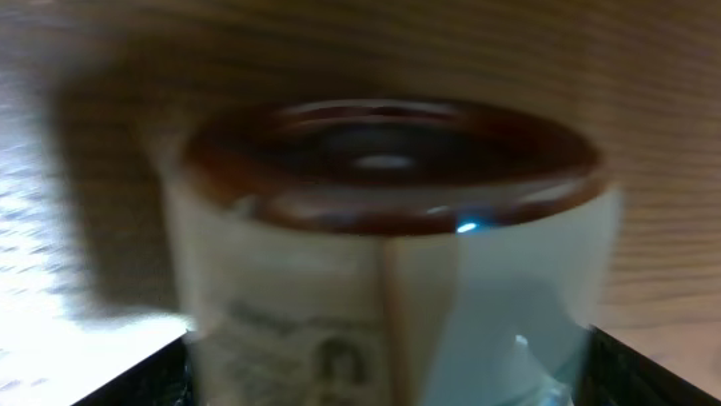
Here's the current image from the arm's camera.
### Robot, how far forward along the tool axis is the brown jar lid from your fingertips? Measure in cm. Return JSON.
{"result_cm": 3.7}

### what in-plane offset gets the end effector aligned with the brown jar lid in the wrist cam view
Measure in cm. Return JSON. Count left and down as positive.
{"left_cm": -0.9, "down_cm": -3.6}

